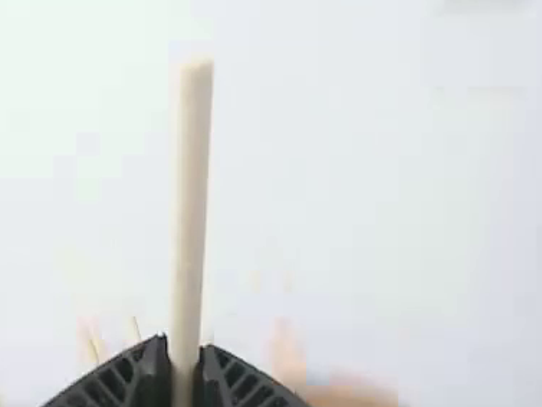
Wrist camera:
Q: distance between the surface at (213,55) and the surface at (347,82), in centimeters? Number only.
9.9
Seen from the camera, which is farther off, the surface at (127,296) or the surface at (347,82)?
surface at (127,296)
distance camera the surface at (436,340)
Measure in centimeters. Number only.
48.0
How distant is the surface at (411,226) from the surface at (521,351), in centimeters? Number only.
11.6
